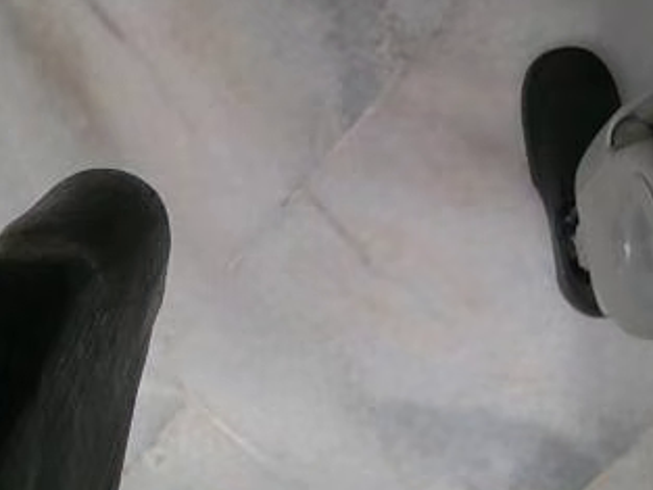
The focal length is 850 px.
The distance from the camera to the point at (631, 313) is 30 centimetres.
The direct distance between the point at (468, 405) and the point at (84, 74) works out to 37 centimetres.
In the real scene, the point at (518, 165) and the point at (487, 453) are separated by 22 centimetres, point to point.
